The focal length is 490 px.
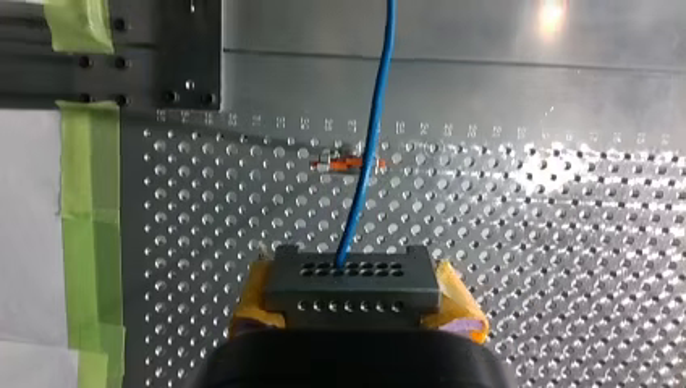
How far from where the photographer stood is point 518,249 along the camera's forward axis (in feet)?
1.376

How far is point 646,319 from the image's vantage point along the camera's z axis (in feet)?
1.399

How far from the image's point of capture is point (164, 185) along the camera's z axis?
0.415m

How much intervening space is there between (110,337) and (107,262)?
67 millimetres

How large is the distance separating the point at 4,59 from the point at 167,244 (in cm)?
20.6

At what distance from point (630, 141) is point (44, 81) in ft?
1.606

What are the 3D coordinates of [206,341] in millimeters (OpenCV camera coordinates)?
(-123, 119, 433)

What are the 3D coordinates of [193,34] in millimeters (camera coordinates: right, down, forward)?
(-122, -140, 395)

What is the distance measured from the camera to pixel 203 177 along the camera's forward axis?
0.414 m

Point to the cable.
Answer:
[372, 136]

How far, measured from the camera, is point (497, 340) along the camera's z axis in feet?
1.411

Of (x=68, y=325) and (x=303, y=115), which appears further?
(x=68, y=325)

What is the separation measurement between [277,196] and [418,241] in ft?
0.417

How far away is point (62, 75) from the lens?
1.330 feet

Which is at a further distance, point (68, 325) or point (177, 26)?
point (68, 325)

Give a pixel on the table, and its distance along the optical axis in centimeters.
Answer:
[567, 243], 41.8 centimeters

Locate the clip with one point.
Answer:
[348,164]

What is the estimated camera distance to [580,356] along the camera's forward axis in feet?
1.416

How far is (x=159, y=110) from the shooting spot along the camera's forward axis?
15.97 inches
